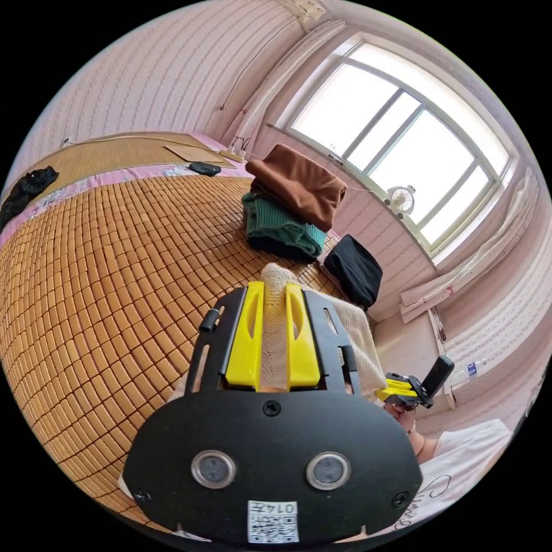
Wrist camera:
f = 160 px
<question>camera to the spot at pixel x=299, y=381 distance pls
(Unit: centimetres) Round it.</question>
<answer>Depth: 6 centimetres.</answer>
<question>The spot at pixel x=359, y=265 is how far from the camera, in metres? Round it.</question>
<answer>About 0.69 metres.</answer>
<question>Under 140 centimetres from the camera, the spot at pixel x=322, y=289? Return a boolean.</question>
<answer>true</answer>
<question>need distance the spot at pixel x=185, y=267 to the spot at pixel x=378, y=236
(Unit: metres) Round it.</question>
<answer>~1.75 metres</answer>
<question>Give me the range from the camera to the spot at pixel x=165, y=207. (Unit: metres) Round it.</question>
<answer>0.43 metres or so.</answer>
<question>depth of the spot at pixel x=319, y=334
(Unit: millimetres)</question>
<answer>80 millimetres.</answer>
